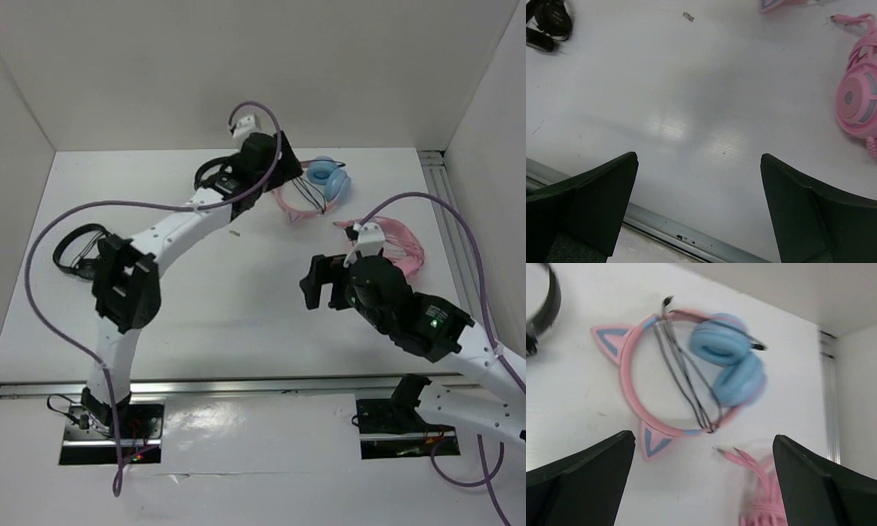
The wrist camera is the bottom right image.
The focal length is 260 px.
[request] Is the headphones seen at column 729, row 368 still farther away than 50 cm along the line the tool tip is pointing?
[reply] no
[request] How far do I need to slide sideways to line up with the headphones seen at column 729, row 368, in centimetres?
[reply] My estimate is 3.0 cm to the right.
